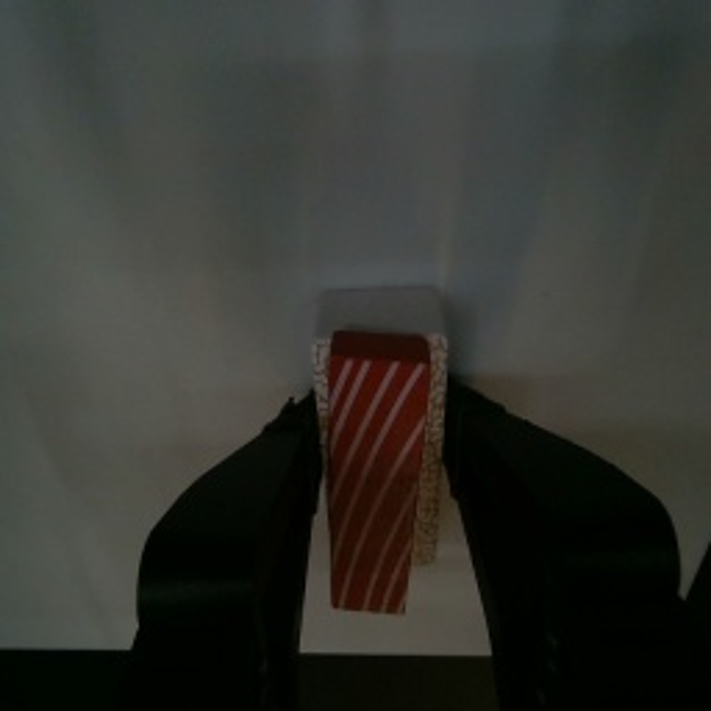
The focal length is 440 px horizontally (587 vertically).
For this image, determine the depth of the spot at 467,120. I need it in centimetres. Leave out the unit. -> 11.8
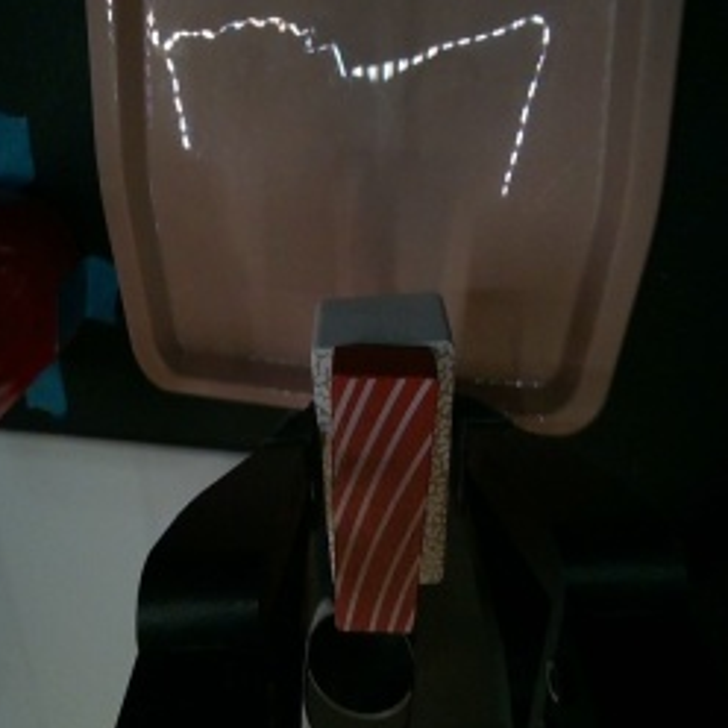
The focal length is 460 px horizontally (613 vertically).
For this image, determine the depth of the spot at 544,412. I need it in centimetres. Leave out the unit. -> 20.8
